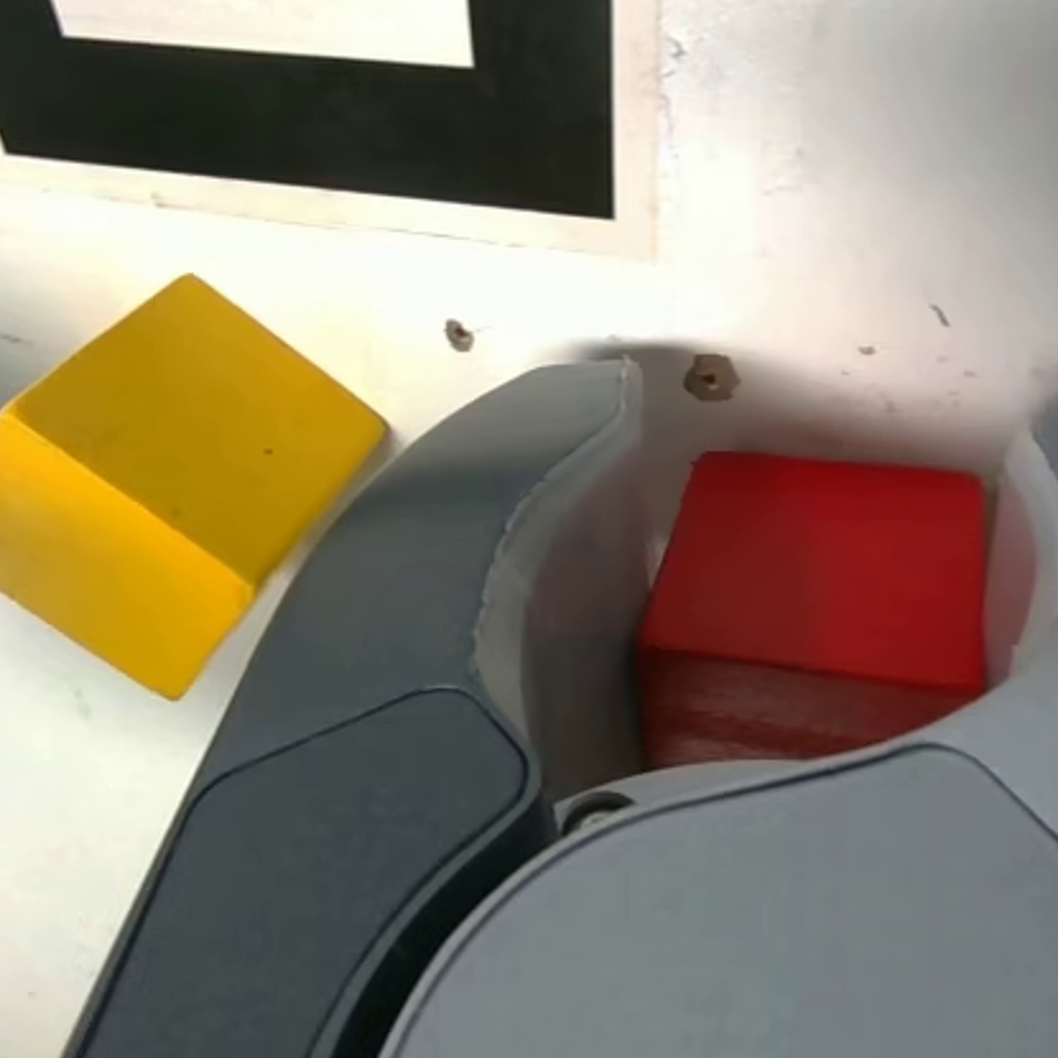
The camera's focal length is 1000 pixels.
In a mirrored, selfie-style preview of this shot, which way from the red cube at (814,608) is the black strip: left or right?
Right.
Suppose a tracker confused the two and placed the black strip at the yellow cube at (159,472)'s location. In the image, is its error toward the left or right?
Left.
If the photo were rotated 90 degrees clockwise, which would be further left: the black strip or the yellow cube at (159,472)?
The yellow cube.
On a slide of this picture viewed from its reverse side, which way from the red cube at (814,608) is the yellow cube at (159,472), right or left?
Right.
